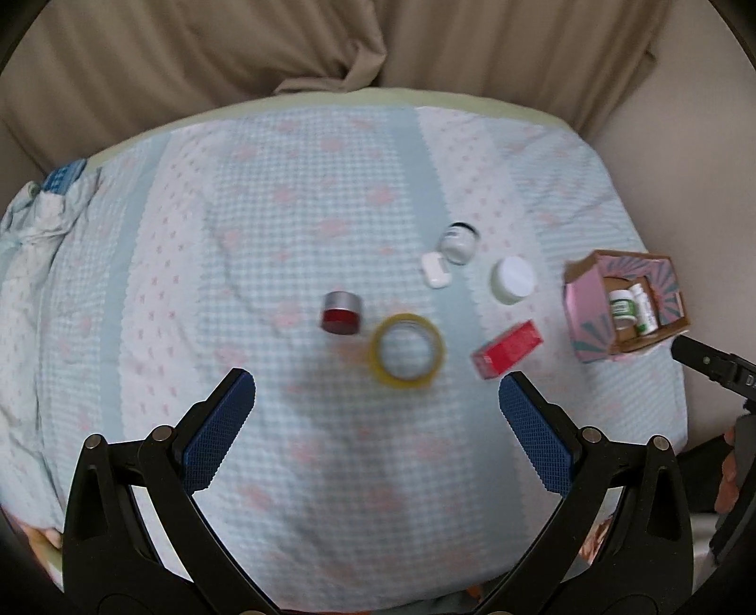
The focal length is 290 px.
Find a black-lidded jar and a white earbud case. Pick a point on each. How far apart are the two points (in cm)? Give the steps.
Black-lidded jar: at (457, 242), depth ≈ 42.4 cm
White earbud case: at (435, 270), depth ≈ 43.6 cm
Gap in the image plane ≈ 5.3 cm
Depth gap = 43.6 - 42.4 = 1.2 cm
Distance = √(gap in the image plane² + depth gap²) = √(5.3² + 1.2²) = 5.4 cm
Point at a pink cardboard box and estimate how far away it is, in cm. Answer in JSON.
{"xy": [586, 310], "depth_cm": 40.6}
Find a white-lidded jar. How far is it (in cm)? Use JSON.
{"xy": [513, 280], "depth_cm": 41.5}
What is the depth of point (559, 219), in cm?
51.3
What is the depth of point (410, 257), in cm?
44.5
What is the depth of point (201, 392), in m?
0.33
